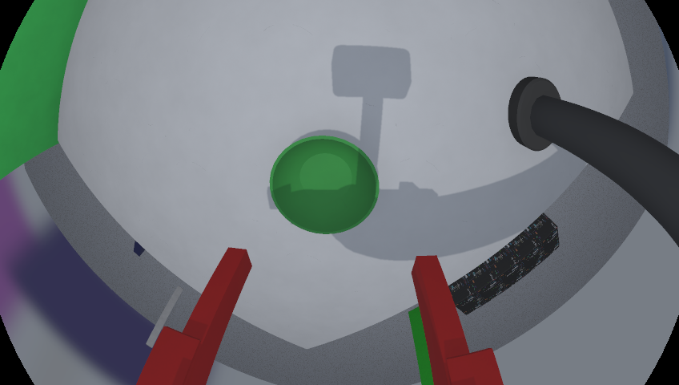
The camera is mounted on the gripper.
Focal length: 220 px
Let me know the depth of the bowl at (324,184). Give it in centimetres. 24.1 cm
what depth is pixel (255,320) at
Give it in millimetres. 400 mm
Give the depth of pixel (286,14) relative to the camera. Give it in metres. 0.161 m
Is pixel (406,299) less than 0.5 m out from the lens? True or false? True
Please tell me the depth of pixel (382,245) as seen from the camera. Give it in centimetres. 28.5 cm
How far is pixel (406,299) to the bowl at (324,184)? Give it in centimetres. 25.6 cm
